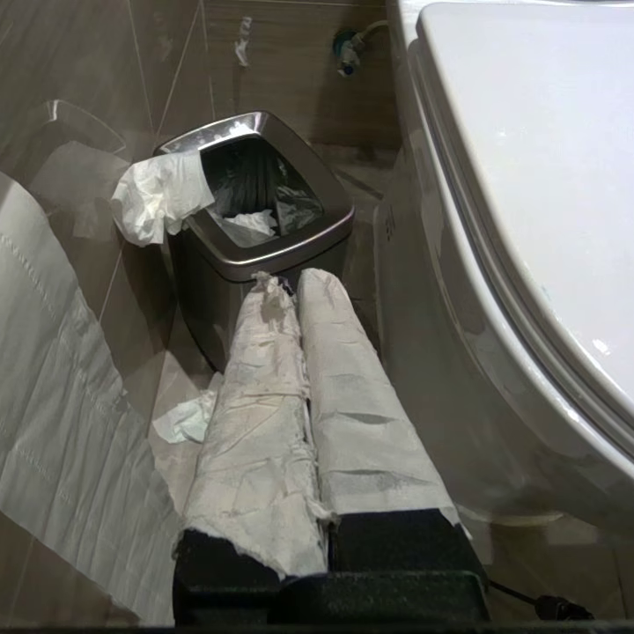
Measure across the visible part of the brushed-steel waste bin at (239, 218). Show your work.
Physical span ≈ 21.7 cm
Edges: (173, 272), (317, 156)
Apparent span = √((317 - 173)² + (272 - 156)²) = 185 px
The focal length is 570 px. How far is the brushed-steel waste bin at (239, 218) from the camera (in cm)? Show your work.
Distance from the camera = focal length · physical span / apparent span = 570 · 21.7 / 185 = 66.9 cm
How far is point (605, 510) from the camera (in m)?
0.376
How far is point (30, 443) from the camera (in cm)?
23.0
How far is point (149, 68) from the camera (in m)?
0.639
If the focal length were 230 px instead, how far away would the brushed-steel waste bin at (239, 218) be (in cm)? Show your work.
Distance from the camera = focal length · physical span / apparent span = 230 · 21.7 / 185 = 27.0 cm
